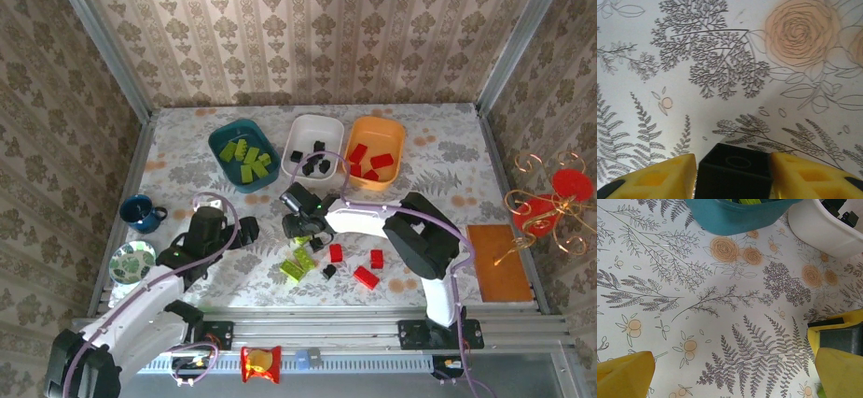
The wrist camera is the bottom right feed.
Input: How far forward along the gripper's axis does the white container seen at column 821, row 228 sit relative to the gripper's fingertips (meters)?
Output: Still 0.190 m.
Input: As seen by the hand camera, should the hand move up or down to line up on the teal container seen at column 734, row 215?
Output: Go up.
Input: sideways and vertical correction to aim the gripper at the white container seen at column 821, row 228 (meters)?
Output: Jog 0.130 m to the right and 0.062 m up.
Input: how far ahead along the gripper direction is the teal container seen at column 734, row 215
In meters, please.
Output: Looks like 0.122 m.
